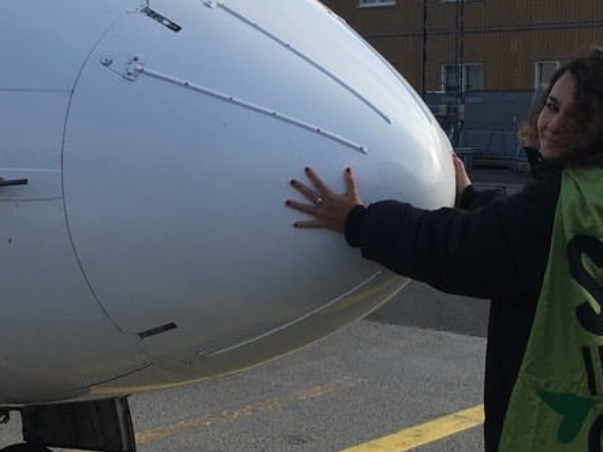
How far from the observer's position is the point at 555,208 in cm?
267

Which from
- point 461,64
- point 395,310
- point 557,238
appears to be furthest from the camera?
point 461,64

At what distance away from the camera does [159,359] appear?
3040 mm

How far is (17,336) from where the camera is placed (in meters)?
3.01

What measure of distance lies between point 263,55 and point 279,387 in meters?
4.98

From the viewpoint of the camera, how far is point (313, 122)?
282 cm

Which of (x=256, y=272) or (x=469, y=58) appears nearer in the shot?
(x=256, y=272)

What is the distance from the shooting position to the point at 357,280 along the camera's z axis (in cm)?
290

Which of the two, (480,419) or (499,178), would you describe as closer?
(480,419)

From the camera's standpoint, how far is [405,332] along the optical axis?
378 inches

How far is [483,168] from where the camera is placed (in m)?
30.0

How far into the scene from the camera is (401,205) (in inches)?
109

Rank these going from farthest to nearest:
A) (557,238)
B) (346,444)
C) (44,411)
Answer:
(346,444) > (44,411) > (557,238)

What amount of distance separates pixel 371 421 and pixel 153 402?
1324 mm

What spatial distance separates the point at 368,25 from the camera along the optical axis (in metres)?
37.8

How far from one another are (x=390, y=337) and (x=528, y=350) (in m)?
6.70

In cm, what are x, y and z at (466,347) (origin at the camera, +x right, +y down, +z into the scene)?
(123, 91, 905)

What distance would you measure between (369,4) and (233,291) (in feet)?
118

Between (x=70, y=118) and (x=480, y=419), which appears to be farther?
(x=480, y=419)

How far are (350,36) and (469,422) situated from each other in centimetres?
404

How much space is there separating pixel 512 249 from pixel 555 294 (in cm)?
14

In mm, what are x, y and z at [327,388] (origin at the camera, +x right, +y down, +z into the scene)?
(163, 1026, 7652)

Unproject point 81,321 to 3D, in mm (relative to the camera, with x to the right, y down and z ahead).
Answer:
(-537, 233, 2945)
